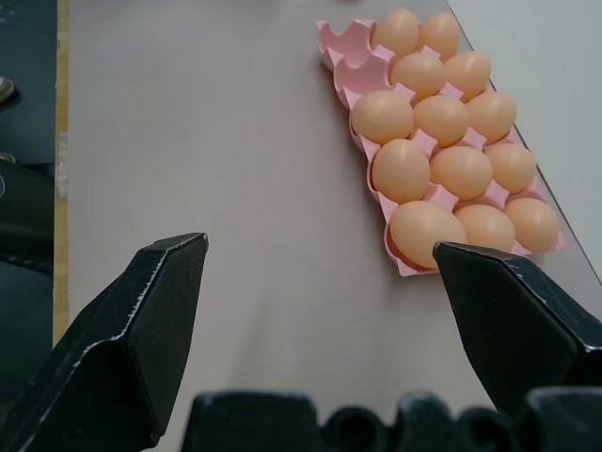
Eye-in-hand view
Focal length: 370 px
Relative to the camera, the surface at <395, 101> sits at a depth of 26 centimetres.
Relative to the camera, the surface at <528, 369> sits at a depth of 7 centimetres.
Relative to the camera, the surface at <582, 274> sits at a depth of 29 centimetres.
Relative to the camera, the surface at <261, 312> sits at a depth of 22 centimetres.
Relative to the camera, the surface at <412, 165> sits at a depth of 24 centimetres.
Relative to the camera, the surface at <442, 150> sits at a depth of 27 centimetres.
